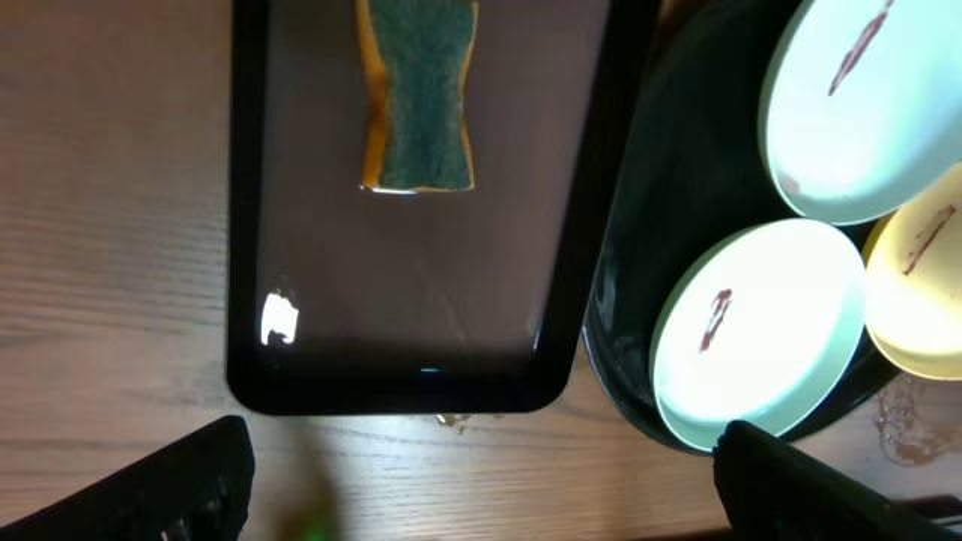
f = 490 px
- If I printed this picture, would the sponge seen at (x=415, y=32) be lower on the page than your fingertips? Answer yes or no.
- no
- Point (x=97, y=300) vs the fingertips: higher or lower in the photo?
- higher
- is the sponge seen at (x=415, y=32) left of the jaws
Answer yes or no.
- yes
